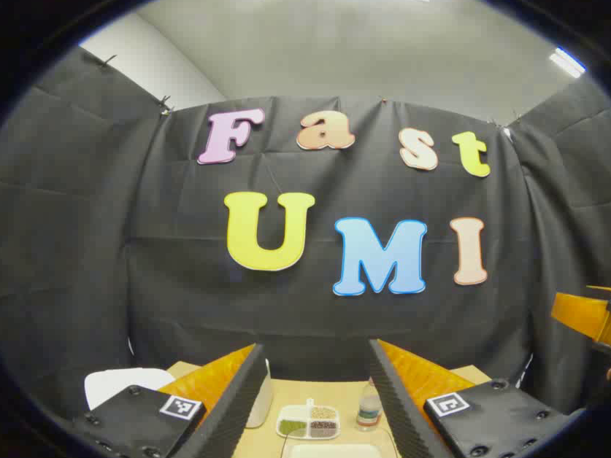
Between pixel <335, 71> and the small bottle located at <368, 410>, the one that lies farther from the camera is pixel <335, 71>.
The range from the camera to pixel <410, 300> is 0.738 m.
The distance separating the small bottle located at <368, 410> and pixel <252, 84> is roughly 3.047 m.
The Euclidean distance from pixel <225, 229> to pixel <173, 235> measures 0.244 m.
